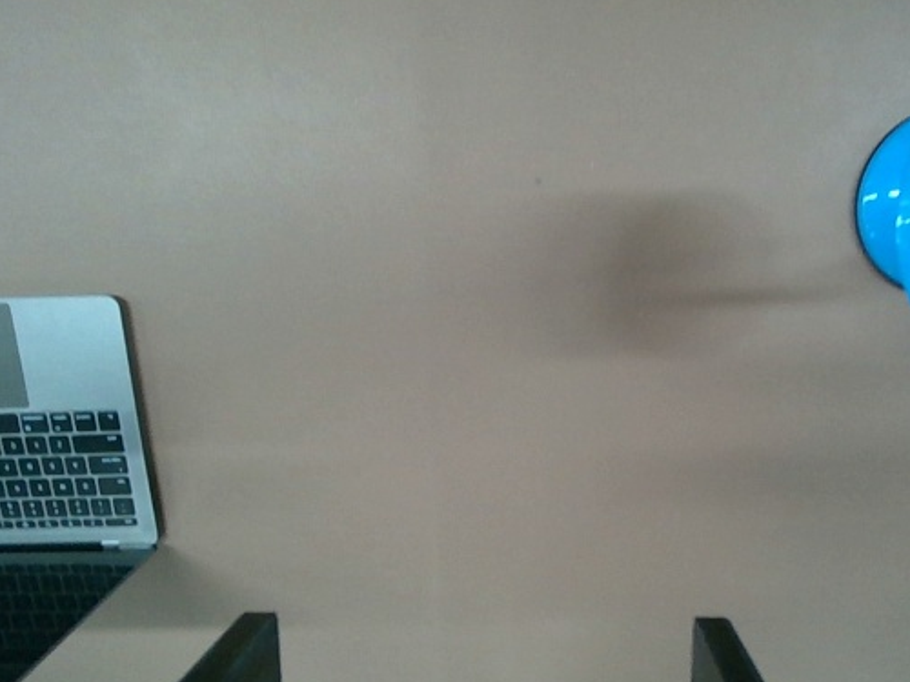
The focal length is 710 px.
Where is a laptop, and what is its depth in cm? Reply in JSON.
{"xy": [55, 513], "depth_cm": 58.2}
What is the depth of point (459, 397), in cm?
56.9
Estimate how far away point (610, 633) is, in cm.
61.6
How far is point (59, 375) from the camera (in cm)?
55.3
